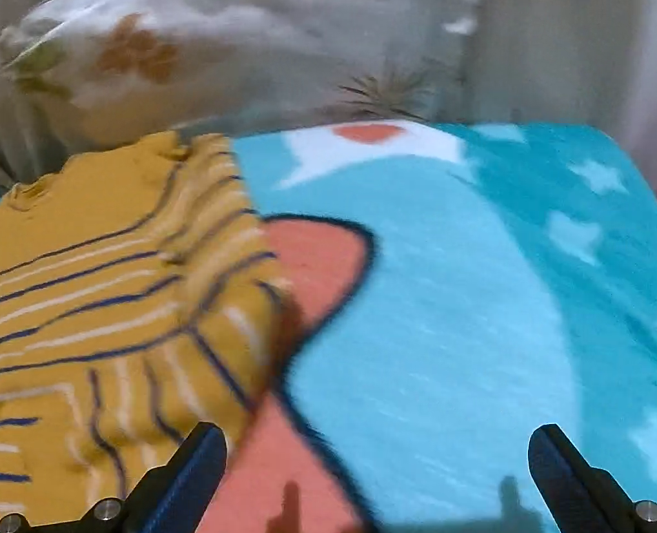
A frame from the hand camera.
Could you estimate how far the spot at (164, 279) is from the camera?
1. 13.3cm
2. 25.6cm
2

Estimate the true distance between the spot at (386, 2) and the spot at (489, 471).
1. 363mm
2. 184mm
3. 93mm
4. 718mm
1

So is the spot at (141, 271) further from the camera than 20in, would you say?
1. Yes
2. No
2

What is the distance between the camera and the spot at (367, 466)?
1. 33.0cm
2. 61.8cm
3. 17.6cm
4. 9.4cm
3

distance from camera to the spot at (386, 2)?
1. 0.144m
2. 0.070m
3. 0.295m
3

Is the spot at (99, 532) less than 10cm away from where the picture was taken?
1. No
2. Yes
2

